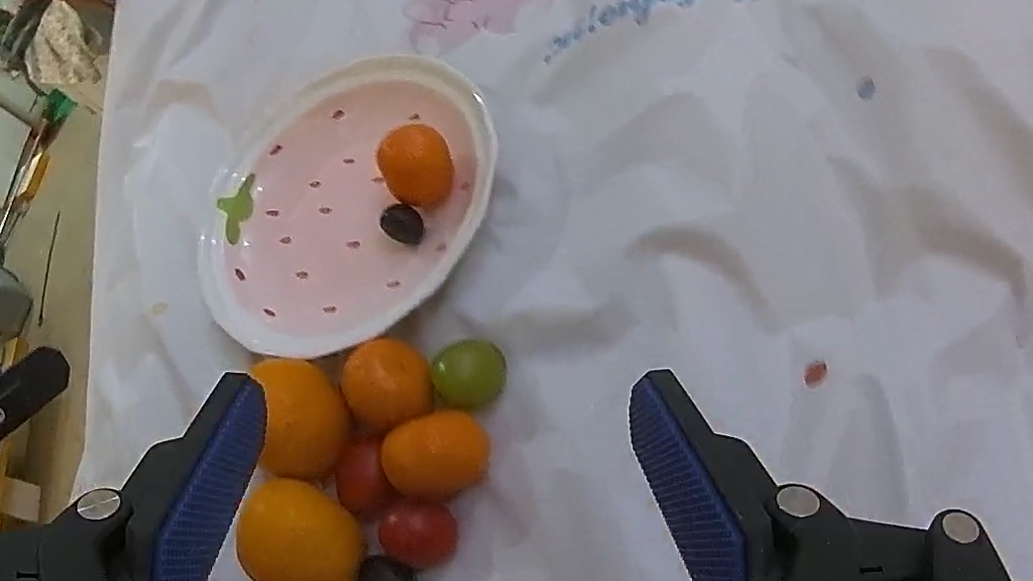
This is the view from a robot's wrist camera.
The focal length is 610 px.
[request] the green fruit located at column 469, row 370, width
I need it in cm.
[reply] Close to 3.2 cm.
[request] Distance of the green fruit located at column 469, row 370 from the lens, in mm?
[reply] I'd estimate 257 mm.
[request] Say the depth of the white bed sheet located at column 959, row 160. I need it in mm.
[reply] Somewhere near 186 mm.
